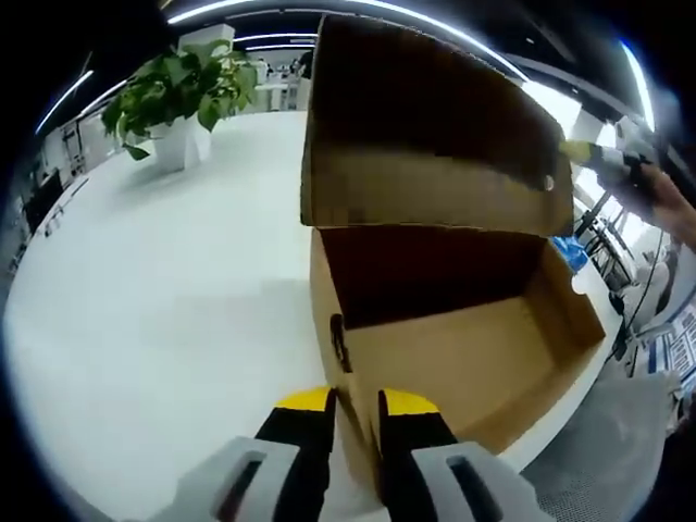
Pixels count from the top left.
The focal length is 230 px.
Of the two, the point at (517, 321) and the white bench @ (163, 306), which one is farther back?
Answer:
The point at (517, 321)
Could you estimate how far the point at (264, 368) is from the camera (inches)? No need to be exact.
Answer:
6 in
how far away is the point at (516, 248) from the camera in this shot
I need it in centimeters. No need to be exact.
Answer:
21 cm
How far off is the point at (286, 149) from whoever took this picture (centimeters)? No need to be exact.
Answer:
43 cm
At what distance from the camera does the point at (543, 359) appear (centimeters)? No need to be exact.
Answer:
20 cm
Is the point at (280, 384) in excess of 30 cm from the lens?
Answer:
No
